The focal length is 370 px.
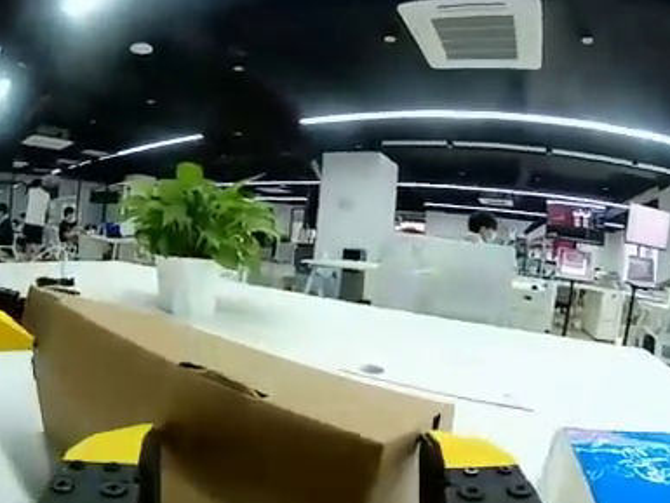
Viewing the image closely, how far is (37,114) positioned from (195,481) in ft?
17.730

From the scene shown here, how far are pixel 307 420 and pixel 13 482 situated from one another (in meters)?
0.243

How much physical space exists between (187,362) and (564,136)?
5.042 metres

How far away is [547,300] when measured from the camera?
281.5 centimetres

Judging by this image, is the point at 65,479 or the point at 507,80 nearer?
the point at 65,479

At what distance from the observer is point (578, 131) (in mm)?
3595

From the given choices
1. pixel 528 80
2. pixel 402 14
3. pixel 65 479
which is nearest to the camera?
pixel 65 479

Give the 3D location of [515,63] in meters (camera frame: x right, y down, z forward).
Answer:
(1.464, -1.458, 2.341)

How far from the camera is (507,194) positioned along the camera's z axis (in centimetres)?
542.7

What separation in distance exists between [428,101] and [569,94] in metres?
1.508

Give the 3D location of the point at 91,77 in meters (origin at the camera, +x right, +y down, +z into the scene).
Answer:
(-2.482, -1.925, 2.925)

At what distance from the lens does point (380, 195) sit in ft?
19.008

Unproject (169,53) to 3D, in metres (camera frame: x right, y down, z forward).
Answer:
(-1.429, -1.858, 2.747)

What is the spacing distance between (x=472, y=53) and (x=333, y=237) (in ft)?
12.387

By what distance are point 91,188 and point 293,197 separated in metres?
3.310

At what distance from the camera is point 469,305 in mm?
1085

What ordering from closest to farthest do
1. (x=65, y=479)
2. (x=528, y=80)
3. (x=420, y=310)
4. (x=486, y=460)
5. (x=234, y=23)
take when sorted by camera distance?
(x=65, y=479), (x=486, y=460), (x=420, y=310), (x=234, y=23), (x=528, y=80)

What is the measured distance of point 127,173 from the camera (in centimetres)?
495.8

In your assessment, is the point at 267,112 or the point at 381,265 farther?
the point at 267,112

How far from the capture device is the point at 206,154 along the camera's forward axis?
5232mm

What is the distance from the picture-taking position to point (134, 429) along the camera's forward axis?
0.305 feet

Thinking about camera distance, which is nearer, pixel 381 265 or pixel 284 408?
pixel 284 408

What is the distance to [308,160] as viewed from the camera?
18.744ft
